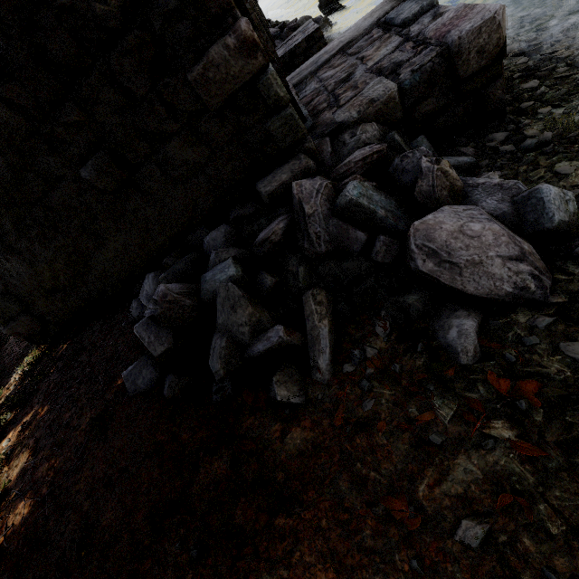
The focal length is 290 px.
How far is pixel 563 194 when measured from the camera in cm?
227

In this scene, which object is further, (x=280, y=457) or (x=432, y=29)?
(x=432, y=29)

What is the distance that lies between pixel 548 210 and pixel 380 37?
407cm

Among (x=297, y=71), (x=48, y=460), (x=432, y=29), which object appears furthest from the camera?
(x=297, y=71)

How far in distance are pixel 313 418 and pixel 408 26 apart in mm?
5316

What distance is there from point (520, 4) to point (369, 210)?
8978 millimetres

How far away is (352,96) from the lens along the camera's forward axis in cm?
386

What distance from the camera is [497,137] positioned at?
3.49 metres

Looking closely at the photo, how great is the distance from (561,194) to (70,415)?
510 centimetres

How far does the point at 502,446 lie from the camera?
1496 mm

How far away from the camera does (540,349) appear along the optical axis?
1747mm

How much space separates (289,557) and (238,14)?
3.98m

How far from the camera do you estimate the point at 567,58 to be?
13.9 feet

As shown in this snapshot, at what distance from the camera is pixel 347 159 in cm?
314

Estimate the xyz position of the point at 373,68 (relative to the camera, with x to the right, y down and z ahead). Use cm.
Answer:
(115, -305, 399)

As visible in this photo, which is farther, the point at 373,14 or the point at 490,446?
the point at 373,14

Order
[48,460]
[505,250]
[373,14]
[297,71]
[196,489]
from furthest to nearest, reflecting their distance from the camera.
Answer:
[297,71] → [373,14] → [48,460] → [505,250] → [196,489]

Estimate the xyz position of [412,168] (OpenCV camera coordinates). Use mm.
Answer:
(1193, -1175, 2816)

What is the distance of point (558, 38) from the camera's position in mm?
4789

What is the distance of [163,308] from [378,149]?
2739mm

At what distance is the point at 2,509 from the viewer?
283 centimetres

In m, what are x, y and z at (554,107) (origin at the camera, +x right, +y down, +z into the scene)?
(3.20, -2.21, 3.51)

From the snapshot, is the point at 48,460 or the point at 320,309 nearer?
the point at 320,309
